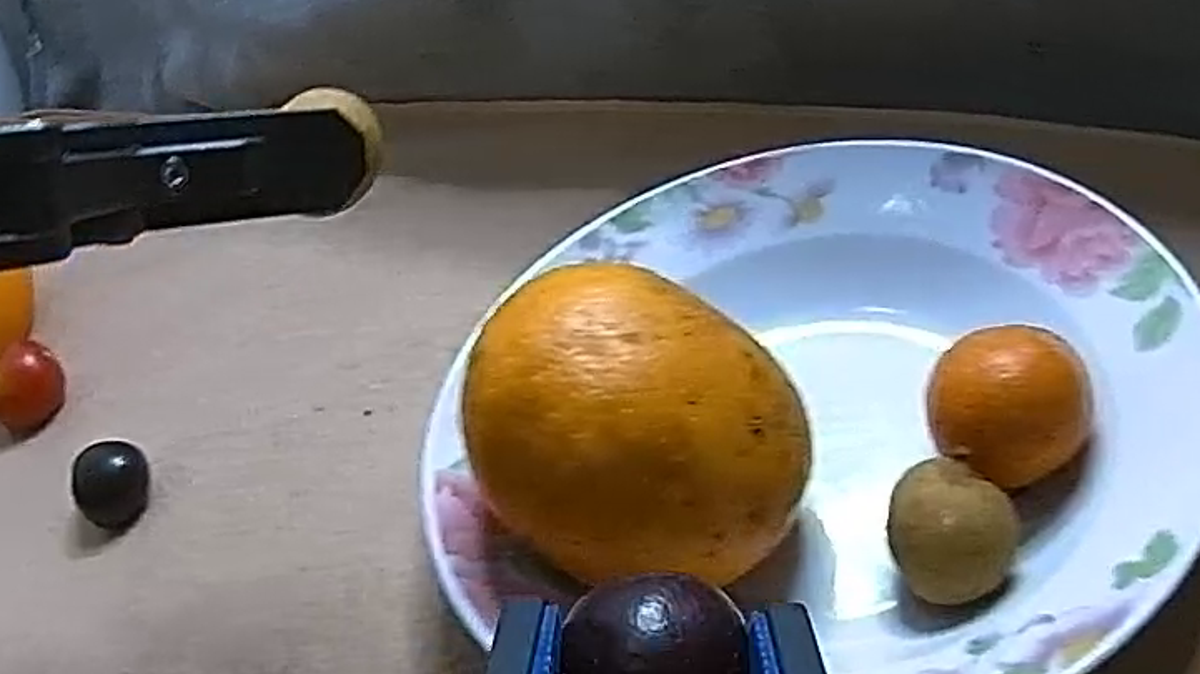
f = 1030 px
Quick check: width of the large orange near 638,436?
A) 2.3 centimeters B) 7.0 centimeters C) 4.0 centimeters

B

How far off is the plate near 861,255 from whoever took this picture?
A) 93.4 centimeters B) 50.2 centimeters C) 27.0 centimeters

C

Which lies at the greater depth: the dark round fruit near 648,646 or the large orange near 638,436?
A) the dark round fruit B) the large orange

B

